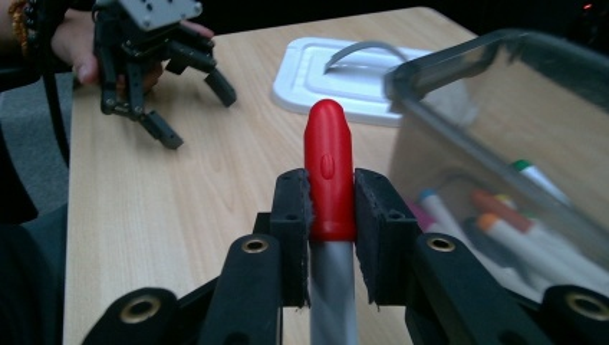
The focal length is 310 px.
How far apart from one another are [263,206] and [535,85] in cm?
24.4

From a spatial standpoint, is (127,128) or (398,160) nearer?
(398,160)

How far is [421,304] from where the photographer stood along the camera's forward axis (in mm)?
65

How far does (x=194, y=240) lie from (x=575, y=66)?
0.314 meters

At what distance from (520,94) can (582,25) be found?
5.793 feet

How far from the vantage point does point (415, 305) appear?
0.067 metres

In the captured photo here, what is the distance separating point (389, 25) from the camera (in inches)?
21.00

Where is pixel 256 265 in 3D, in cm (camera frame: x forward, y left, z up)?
(6.0, 0.9, -1.8)

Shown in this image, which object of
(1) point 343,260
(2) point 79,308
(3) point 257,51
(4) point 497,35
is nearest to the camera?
(1) point 343,260

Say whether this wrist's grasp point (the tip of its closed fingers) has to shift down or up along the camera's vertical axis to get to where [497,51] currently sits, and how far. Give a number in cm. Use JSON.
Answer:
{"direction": "up", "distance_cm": 10.0}

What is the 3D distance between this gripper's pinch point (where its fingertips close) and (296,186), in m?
0.028

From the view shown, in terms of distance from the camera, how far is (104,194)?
0.271 meters

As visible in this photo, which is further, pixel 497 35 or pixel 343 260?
pixel 497 35

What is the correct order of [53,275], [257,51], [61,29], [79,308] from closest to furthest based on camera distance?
[79,308] < [53,275] < [61,29] < [257,51]

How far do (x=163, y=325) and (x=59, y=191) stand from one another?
1.301 m

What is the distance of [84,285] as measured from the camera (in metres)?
0.219

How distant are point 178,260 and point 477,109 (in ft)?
0.927

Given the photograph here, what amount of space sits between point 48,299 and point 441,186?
0.322 meters

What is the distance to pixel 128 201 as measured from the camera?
0.267m

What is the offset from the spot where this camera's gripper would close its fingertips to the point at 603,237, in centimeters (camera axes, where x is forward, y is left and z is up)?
(0.4, -10.3, -1.8)

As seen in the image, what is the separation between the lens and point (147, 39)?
0.279 m

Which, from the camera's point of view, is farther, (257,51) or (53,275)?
(257,51)

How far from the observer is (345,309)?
84mm

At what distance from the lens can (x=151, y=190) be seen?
0.277 metres

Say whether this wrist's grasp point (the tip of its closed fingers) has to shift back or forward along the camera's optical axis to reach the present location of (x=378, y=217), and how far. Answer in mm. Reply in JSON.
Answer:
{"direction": "back", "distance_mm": 40}

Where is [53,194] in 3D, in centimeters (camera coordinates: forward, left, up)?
(105.4, 85.1, -7.6)

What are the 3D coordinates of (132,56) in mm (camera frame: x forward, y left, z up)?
(284, 157, 106)
